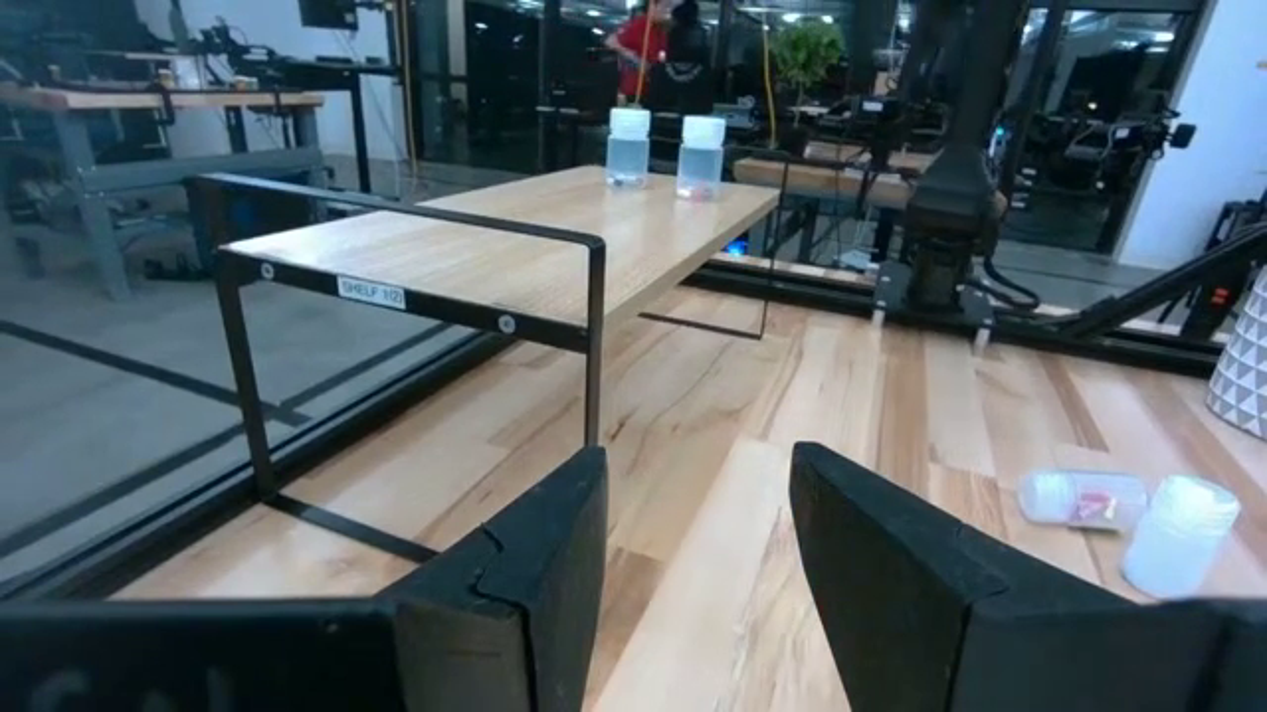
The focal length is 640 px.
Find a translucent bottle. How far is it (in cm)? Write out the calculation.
Position in the image: (701, 127)
Endpoints: (697, 197), (704, 117)
Apparent size = √((704 - 697)² + (197 - 117)²) = 80 px
Physical size ≈ 6.0 cm
Depth = focal length · physical size / apparent size = 640 · 6.0 / 80 = 48.0 cm
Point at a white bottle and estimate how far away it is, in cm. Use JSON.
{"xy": [1184, 525], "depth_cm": 32.3}
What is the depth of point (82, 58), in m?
2.784
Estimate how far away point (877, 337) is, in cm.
67.5
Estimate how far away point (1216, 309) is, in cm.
66.7
